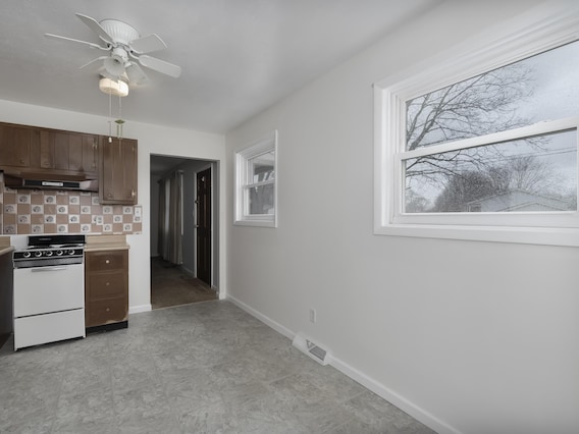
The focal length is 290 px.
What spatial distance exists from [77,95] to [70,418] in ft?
9.22

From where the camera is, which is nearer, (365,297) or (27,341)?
(365,297)

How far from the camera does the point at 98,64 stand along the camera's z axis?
2331mm

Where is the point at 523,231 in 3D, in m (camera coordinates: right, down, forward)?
(1.08, 0.07, 1.38)

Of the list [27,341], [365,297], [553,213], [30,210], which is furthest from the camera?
[30,210]

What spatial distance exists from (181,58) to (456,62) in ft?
6.16

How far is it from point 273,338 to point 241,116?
8.48ft

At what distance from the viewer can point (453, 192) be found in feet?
5.77

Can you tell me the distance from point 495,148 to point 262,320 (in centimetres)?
282

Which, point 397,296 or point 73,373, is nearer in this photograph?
point 397,296

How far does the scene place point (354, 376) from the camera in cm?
222

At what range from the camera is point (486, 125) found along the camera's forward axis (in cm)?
161

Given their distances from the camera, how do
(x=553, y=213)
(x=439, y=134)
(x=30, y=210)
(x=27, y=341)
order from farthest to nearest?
1. (x=30, y=210)
2. (x=27, y=341)
3. (x=439, y=134)
4. (x=553, y=213)

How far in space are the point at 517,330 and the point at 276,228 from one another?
2203 millimetres

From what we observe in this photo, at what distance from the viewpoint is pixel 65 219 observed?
11.0ft

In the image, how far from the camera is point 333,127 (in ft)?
7.95

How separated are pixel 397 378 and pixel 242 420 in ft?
3.36

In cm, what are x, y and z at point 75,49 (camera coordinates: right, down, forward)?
(-154, -121, 210)

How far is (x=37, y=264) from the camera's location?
2.68m

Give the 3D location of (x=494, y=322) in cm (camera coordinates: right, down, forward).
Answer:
(102, 52, 147)

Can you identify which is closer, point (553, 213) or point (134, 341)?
point (553, 213)

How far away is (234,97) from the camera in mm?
3011

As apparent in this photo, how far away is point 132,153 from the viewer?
3470 millimetres
